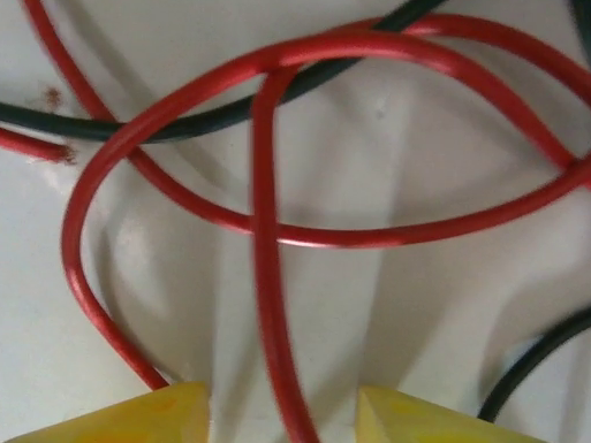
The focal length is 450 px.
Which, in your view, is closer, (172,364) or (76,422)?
(76,422)

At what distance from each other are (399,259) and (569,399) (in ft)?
0.156

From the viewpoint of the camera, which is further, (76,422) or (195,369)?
(195,369)

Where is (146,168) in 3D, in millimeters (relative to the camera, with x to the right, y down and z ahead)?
(-26, -9, 78)

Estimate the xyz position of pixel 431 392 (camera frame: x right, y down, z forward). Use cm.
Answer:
(2.8, 3.5, 9.2)

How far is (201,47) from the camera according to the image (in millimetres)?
76

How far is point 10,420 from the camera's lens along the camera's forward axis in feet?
0.307

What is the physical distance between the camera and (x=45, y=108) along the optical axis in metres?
0.078

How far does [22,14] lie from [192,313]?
60 mm

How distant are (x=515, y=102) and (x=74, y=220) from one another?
0.077 meters

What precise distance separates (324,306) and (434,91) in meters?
0.043

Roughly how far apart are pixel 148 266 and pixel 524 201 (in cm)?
6.9

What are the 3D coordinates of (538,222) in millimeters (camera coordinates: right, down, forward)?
(44, 0, 83)

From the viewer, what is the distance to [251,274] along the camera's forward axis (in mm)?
85

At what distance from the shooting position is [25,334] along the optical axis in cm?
8.9

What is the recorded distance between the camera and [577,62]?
7.7 cm

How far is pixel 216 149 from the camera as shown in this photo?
0.080m

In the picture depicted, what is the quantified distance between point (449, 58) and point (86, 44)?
59 millimetres

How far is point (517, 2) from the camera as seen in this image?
0.074 metres

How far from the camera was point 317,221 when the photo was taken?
0.083 m
